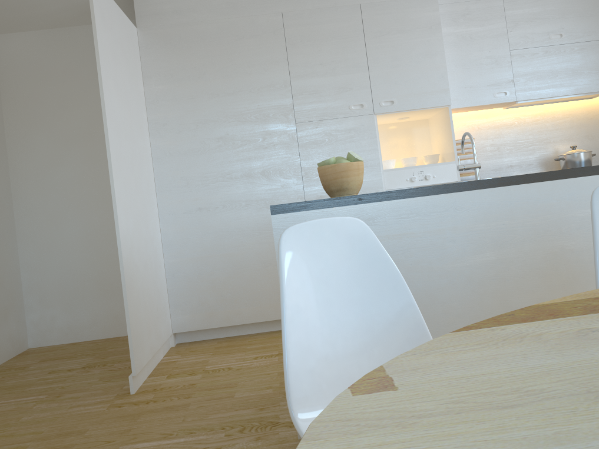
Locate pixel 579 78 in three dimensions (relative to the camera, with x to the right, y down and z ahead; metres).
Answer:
(2.27, -1.18, 4.16)

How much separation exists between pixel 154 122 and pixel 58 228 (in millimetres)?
1398

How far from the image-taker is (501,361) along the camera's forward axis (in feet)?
2.09

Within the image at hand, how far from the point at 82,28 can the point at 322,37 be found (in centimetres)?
214

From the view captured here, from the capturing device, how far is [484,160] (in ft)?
14.9

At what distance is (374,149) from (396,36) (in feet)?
2.92

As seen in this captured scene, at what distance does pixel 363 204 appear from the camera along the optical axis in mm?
2131

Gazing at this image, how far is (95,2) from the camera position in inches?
115

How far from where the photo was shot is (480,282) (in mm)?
2159

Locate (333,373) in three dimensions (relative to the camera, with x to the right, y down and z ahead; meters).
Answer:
(0.07, 0.33, 1.16)

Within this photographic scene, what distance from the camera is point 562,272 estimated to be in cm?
217

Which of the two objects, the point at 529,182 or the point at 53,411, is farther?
the point at 53,411

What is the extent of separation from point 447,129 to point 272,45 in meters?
1.51

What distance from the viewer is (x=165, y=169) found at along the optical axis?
3882 millimetres

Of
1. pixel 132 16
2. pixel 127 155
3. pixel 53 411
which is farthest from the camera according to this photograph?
pixel 132 16

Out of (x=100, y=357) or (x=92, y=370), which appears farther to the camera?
(x=100, y=357)

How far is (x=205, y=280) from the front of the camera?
3.92 metres

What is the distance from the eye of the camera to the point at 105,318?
451cm

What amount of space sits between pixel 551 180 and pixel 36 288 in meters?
4.09

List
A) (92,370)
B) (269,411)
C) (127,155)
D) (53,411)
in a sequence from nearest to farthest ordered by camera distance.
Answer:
(269,411) → (53,411) → (127,155) → (92,370)

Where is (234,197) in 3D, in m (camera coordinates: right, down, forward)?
(-0.49, -0.20, 3.91)

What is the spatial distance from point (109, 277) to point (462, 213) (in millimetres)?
3324

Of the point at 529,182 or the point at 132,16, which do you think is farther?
the point at 132,16
